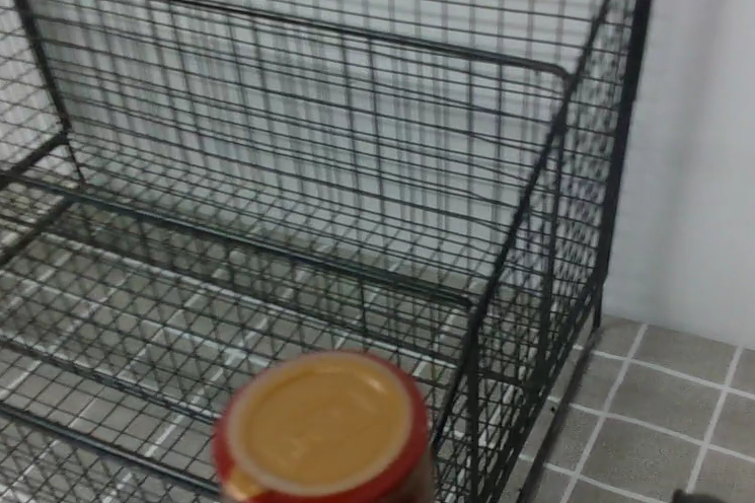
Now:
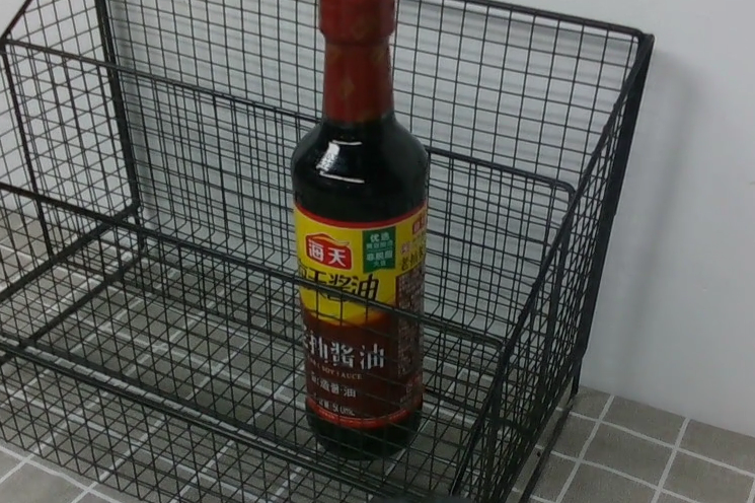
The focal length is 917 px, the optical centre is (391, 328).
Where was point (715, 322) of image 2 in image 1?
out of view
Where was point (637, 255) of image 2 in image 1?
[666, 150]
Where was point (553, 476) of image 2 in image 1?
[572, 436]
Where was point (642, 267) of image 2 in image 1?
[672, 165]
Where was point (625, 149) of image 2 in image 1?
[645, 12]
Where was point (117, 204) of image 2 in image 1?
[40, 132]
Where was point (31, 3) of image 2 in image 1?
out of view
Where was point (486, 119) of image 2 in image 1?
out of view
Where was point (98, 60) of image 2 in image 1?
out of view
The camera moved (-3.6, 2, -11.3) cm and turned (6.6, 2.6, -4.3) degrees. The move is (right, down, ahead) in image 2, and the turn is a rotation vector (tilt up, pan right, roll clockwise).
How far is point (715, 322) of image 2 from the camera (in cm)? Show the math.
In image 1: out of view, so can't triangulate
Depth ≈ 55.6 cm
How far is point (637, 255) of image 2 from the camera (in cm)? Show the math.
In image 1: (666, 150)
Lens distortion: small
Corrected for the turn = (666, 150) rotated by (-6.6, -2.6, 4.3) degrees = (626, 278)
Disparity in y = 278 - 255 = 23 px
Pixels from centre = 278 - 328 = -50 px
Depth = (focal length * move down - pixels from centre * move ahead) / disparity = (917 * 2 - (-50) * (-11.3)) / 23 = (1834 - 565) / 23 = 1269 / 23 = 55.2 cm
